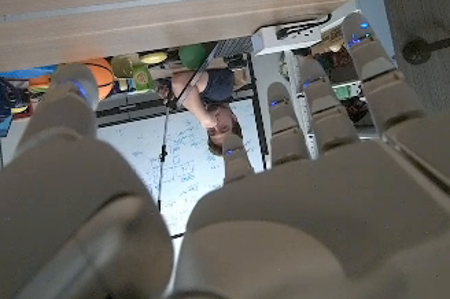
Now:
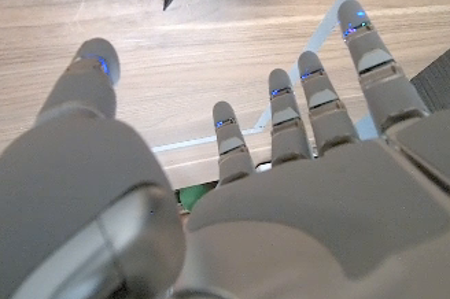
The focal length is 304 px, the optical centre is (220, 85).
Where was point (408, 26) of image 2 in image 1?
out of view
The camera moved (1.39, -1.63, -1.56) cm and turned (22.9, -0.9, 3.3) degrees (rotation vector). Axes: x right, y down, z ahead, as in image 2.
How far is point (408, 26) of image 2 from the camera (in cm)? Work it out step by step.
In image 1: out of view, so can't triangulate
Depth by eye ~ 31.4 cm
